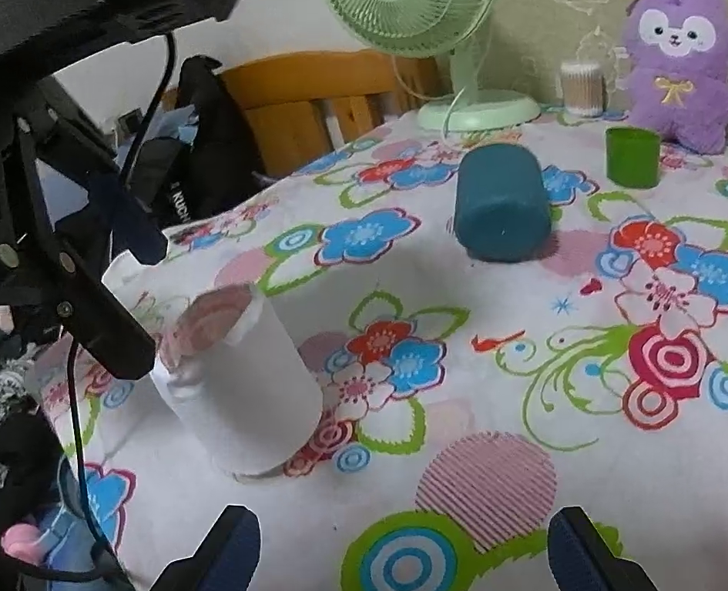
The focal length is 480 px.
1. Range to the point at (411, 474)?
Roughly 19.6 cm from the viewpoint.
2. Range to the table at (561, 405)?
Roughly 20.4 cm from the viewpoint.
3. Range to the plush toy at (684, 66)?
Roughly 38.4 cm from the viewpoint.
